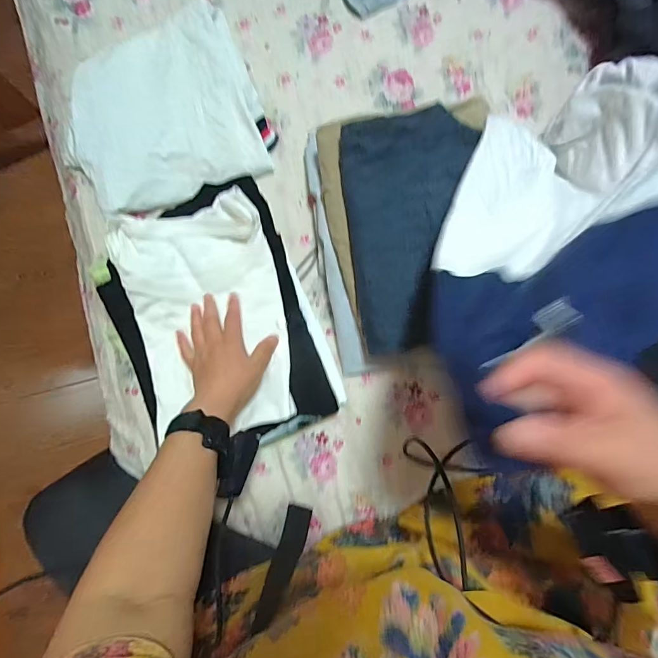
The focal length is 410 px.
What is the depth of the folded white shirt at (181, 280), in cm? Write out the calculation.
Edges: (179, 216), (238, 430)
Actual size ≈ 27.8 cm
Apparent size = √((238 - 179)² + (430 - 216)²) = 222 px
Depth = focal length × actual size / apparent size = 410 × 27.8 / 222 = 51.3 cm
